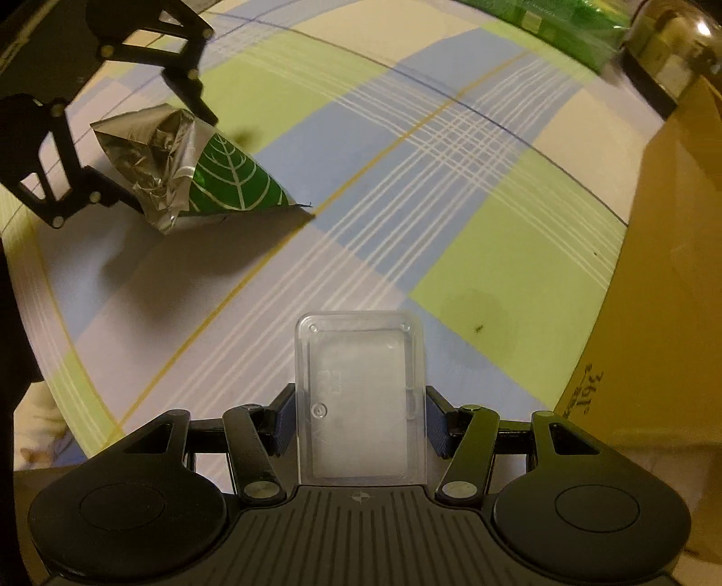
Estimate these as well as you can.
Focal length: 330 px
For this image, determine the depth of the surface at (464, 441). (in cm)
7.6
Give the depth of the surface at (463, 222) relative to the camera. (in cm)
18.8
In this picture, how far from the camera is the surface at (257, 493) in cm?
5.6
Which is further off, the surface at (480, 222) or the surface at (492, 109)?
surface at (492, 109)
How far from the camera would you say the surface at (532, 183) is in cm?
20.1
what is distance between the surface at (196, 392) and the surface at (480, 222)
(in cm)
18.5
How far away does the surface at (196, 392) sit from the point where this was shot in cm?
15.5
